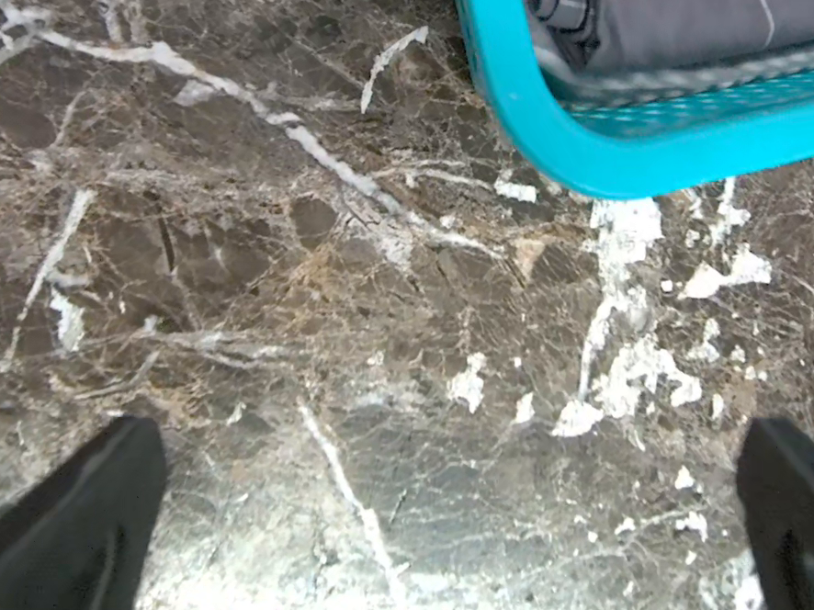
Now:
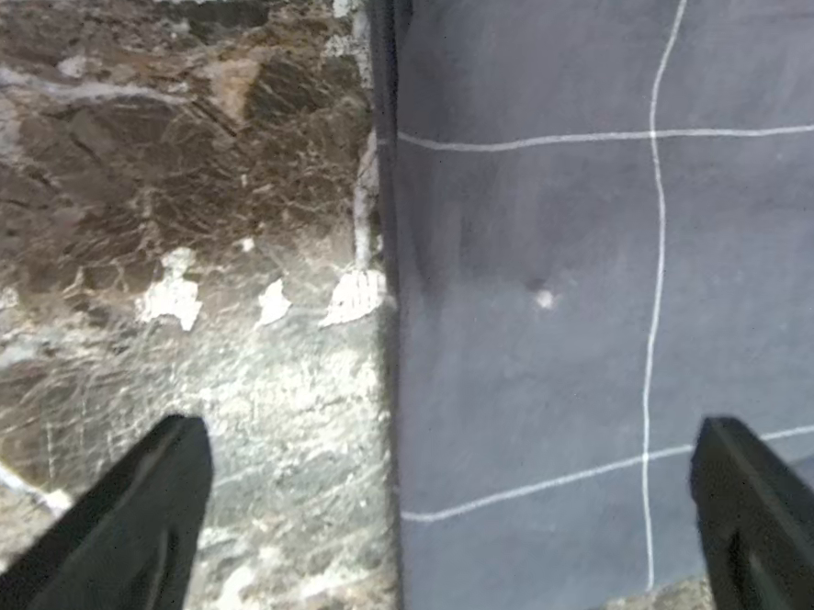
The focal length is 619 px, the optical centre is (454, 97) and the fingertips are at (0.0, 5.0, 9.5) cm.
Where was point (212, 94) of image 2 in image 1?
[516, 257]
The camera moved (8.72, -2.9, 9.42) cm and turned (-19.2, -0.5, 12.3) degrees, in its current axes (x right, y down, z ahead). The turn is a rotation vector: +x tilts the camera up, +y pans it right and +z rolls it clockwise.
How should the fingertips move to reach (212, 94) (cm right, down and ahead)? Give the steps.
Same point in image 1: (516, 257)
Lens distortion: small
Corrected for the turn = (516, 257) rotated by (19.2, 0.5, -12.3) degrees = (530, 31)
Shift in x = 530 − 212 = 318 px
Pixels from centre = 530 − 454 = 76 px
Depth = (focal length × move right − pixels from centre × move ahead) ÷ shift = (619 × 8.72 − 76 × 9.42) ÷ 318 = (5397.68 − 715.92) ÷ 318 = 4681.76 ÷ 318 = 14.7 cm
Right of the camera = (x − centre x) × depth ÷ focal length = (212 − 454) × 14.7 ÷ 619 = -5.7 cm
Down from the camera = (y − centre y) × depth ÷ focal length = (94 − 97) × 14.7 ÷ 619 = -0.1 cm
Offset = (right, down, depth) − fingertips = (-5.7, -0.1, 14.7) − (0.0, 5.0, 9.5) = (-5.7, -5.1, 5.2) cm
Would the fingertips close on that exact spot? no
